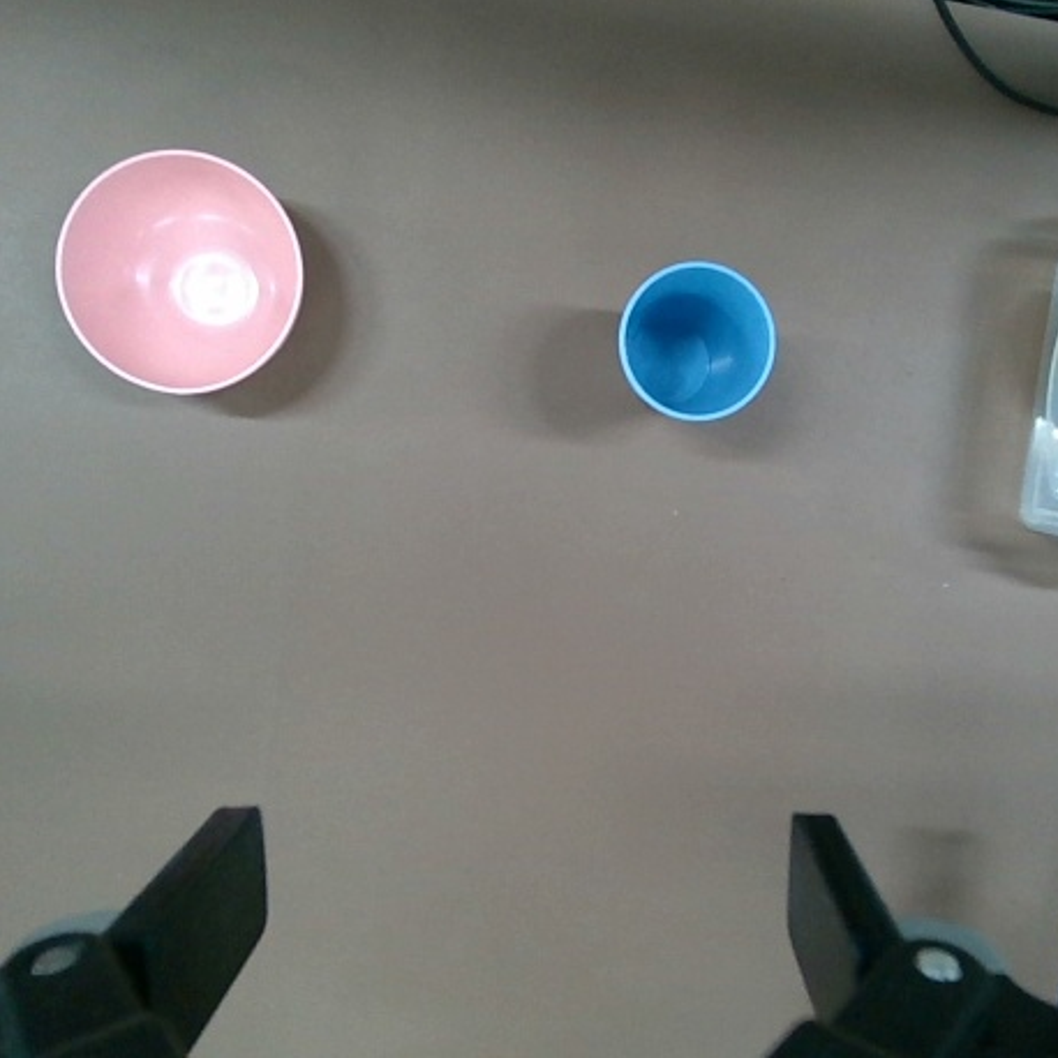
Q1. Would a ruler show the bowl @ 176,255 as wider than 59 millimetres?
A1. yes

